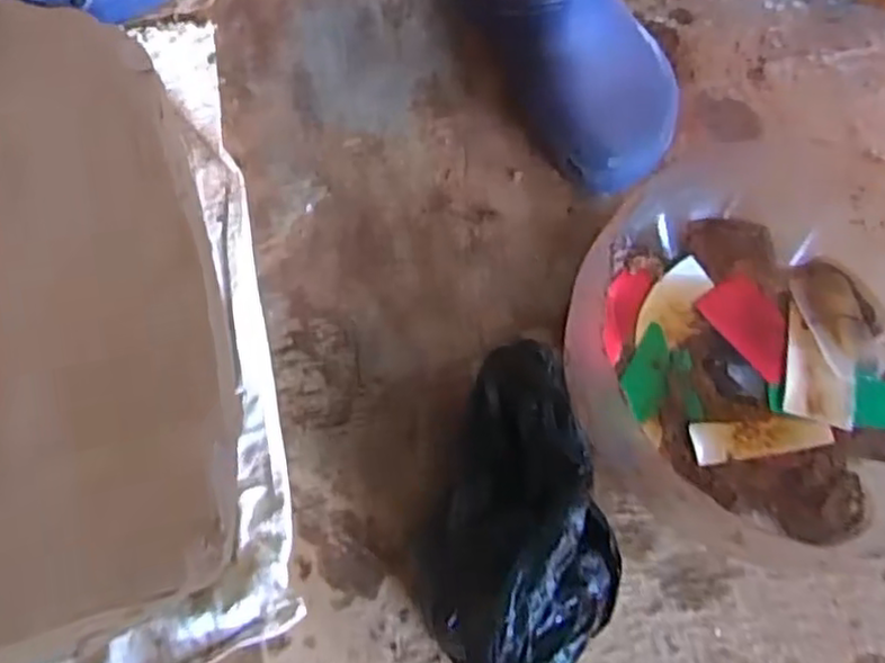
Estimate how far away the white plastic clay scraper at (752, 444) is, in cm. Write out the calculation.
Edges: (692, 445), (833, 433)
True span: about 9.2 cm
Span in the image = sqrt((833 - 692)^2 + (445 - 433)^2) = 142 px
Focal length: about 750 px
Depth = focal length * true span / span in the image = 750 * 9.2 / 142 = 48.6 cm
